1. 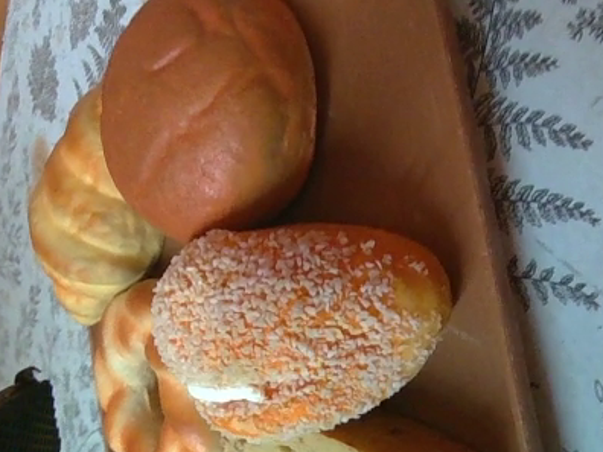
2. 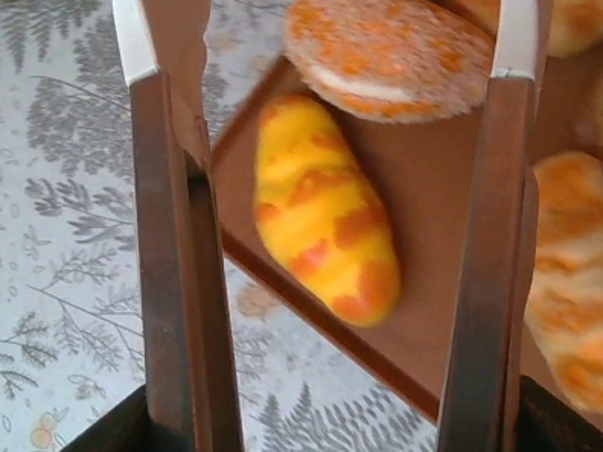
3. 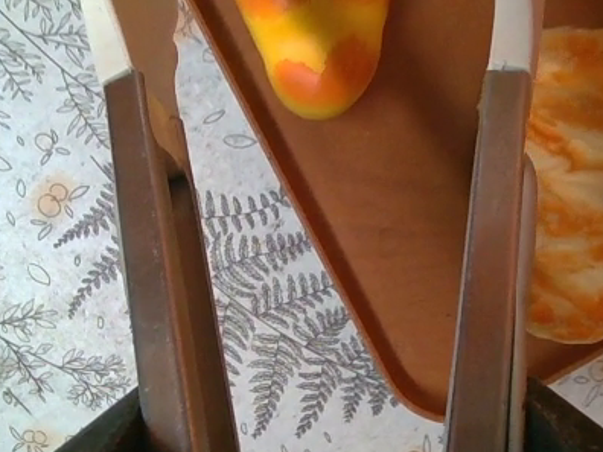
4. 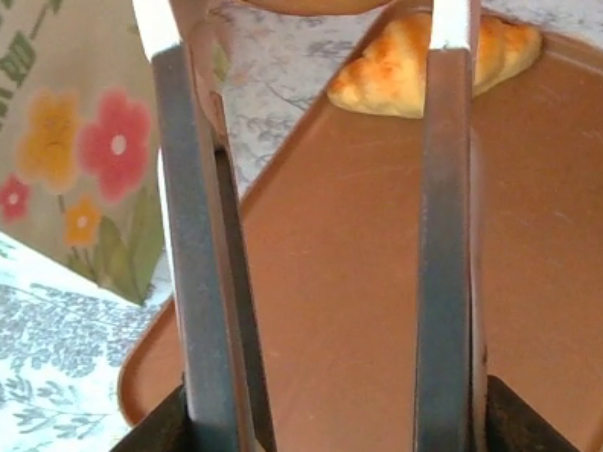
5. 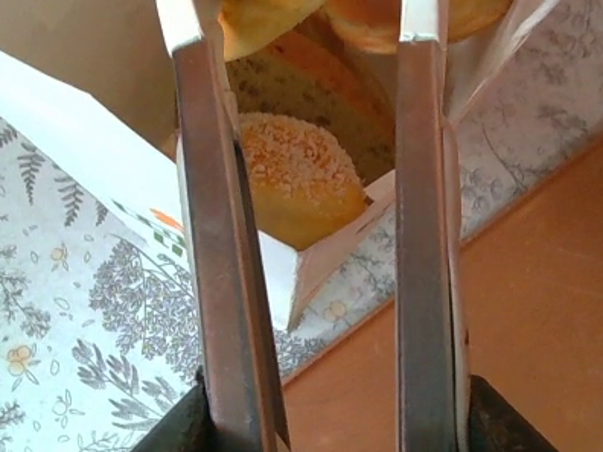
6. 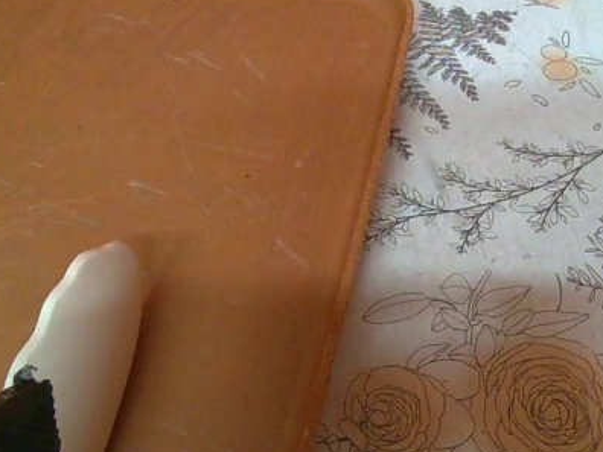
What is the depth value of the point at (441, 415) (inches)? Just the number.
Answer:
6.1
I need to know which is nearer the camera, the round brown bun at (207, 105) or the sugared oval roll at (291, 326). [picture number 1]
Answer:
sugared oval roll
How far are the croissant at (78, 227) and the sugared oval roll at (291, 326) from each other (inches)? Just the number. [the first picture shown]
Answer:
5.9
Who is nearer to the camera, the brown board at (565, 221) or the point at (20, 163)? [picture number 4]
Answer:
point at (20, 163)
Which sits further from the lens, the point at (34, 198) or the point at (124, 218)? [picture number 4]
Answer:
point at (124, 218)
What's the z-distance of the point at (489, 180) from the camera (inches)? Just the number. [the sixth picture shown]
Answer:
7.6
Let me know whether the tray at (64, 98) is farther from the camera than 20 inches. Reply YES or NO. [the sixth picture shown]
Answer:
NO.
